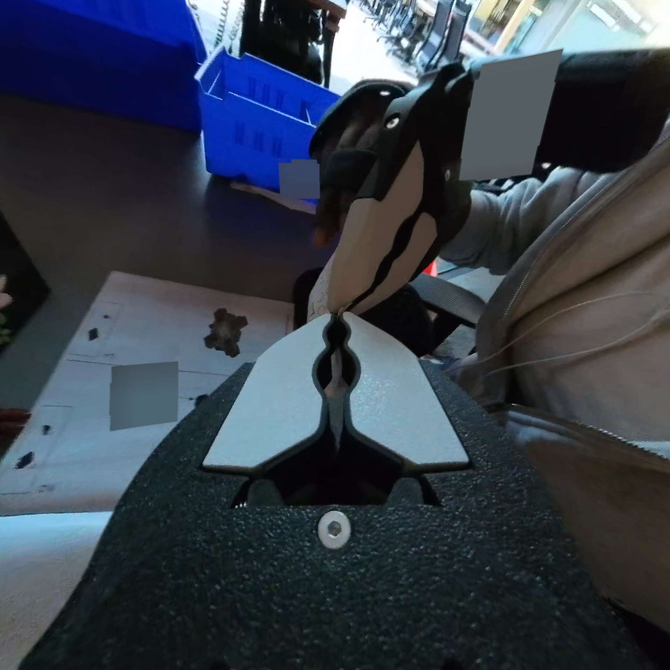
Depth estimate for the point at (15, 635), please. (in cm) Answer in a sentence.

The point at (15, 635) appears at a camera distance of 13.6 cm.

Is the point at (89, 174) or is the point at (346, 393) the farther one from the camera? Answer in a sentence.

Checking the point at (89, 174) against the point at (346, 393), the farther from the camera turns out to be the point at (89, 174).

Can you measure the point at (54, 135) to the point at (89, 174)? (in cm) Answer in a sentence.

Measured point to point, the point at (54, 135) and the point at (89, 174) are 7.7 cm apart.

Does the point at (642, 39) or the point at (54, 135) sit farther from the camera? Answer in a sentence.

When the point at (642, 39) and the point at (54, 135) are compared by camera distance, the farther is the point at (642, 39).

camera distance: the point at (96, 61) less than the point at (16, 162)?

no

